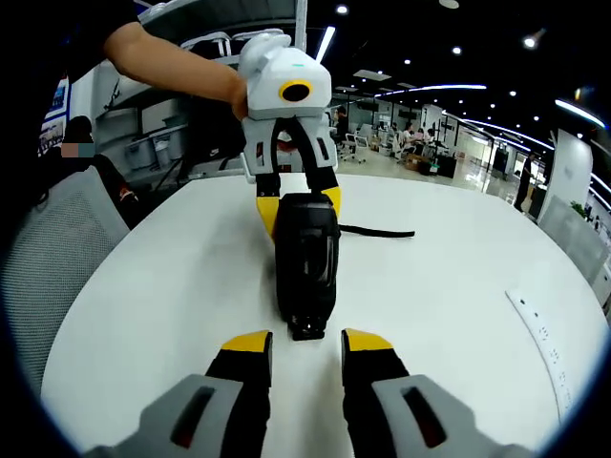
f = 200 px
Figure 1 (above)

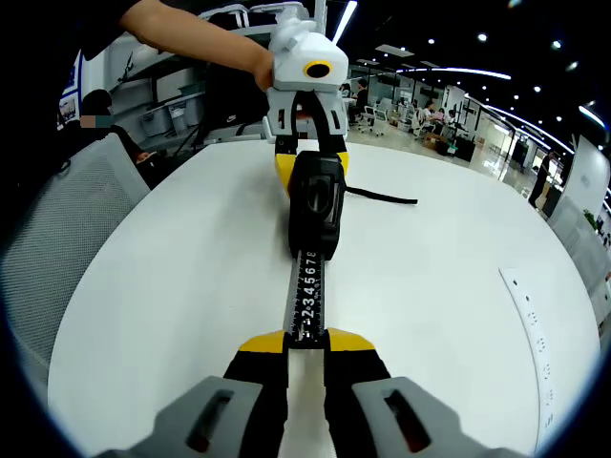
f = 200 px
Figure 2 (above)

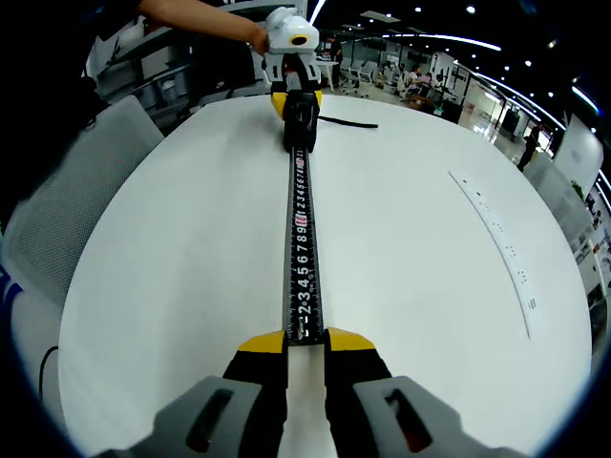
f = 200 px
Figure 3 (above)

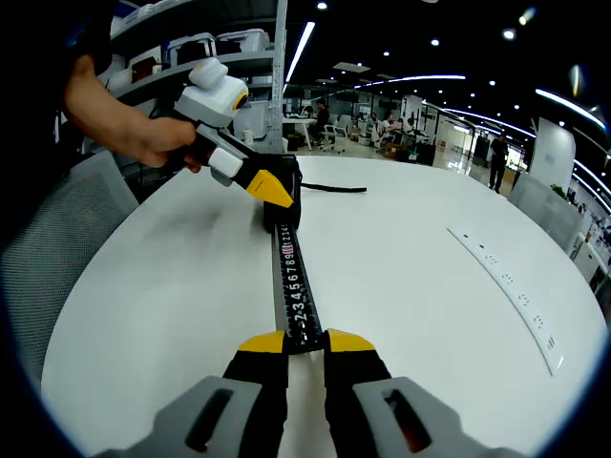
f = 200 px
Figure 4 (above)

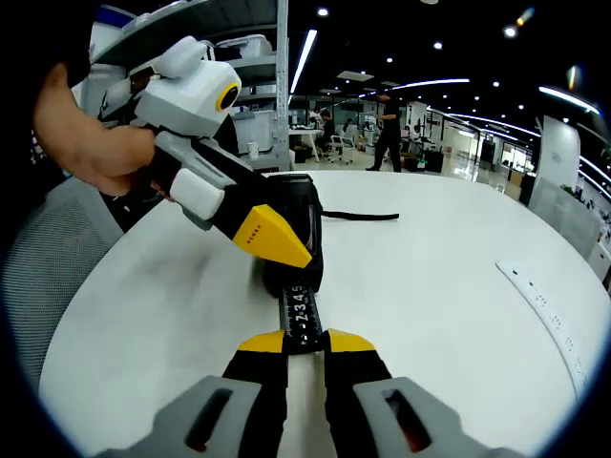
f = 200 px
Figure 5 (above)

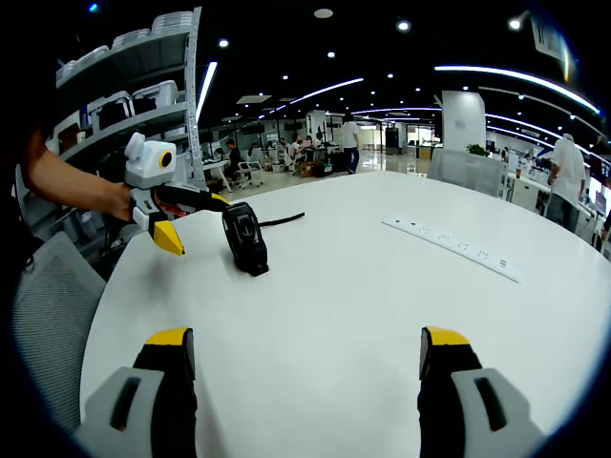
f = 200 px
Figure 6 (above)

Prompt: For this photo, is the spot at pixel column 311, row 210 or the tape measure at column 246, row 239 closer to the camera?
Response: the tape measure at column 246, row 239

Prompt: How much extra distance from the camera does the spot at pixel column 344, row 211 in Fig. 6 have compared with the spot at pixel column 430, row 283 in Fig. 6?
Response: around 0.245 m

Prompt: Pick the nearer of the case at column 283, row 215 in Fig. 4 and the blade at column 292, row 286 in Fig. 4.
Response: the blade

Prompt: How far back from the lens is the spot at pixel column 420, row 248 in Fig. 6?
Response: around 0.295 m

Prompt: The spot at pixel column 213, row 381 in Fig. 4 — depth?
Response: around 0.053 m

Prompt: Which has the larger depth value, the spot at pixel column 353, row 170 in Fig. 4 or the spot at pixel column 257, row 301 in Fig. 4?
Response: the spot at pixel column 353, row 170 in Fig. 4

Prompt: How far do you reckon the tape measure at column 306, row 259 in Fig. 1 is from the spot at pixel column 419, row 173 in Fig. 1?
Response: around 4.728 m

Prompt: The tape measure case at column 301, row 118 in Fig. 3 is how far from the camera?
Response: around 0.234 m

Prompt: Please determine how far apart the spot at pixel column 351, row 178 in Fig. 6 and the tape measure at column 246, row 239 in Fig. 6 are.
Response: around 0.656 m

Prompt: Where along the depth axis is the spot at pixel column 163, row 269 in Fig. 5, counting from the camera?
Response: around 0.184 m

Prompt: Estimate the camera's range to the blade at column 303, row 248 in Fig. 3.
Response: around 0.155 m

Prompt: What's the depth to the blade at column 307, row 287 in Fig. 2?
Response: around 0.149 m

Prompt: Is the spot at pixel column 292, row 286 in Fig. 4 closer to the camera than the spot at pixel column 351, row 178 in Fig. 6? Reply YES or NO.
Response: YES

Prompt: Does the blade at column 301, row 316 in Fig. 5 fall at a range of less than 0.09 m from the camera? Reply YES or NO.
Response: NO

